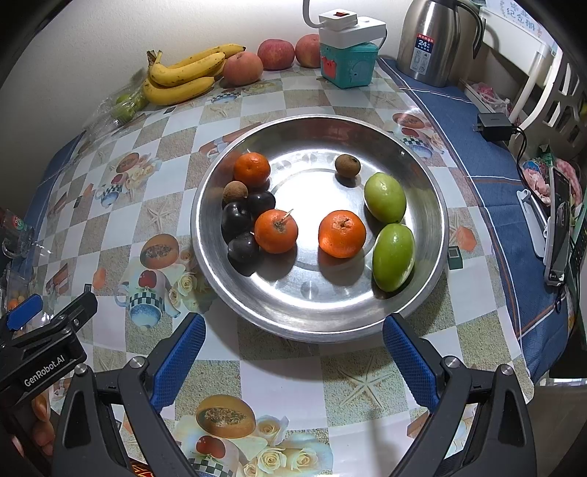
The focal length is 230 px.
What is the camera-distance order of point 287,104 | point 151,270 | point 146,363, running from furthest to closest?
point 287,104 > point 151,270 > point 146,363

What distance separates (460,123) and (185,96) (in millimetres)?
499

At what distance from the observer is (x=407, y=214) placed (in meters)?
0.203

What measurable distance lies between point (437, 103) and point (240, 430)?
1.789ft

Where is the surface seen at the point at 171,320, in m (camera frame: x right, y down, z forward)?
(-0.114, 0.064, 0.185)

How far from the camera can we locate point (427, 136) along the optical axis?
24.7cm

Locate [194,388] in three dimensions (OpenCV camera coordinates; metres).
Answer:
(-0.086, 0.120, 0.158)

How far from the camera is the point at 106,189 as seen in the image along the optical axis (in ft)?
0.843

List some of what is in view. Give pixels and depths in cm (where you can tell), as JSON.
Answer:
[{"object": "steel kettle", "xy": [436, 40]}, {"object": "power strip", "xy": [354, 33]}, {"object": "round steel tray", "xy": [436, 205], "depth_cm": 17.6}]

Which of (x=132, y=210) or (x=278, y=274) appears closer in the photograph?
(x=278, y=274)

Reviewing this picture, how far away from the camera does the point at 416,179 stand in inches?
7.73

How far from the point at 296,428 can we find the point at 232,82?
484mm

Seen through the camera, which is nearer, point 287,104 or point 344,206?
point 344,206

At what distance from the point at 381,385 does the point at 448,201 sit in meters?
0.205

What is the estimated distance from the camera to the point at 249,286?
0.186 metres

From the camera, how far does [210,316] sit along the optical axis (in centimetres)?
18.5

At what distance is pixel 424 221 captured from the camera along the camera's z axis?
0.187m

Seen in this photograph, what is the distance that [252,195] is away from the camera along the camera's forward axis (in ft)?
0.656
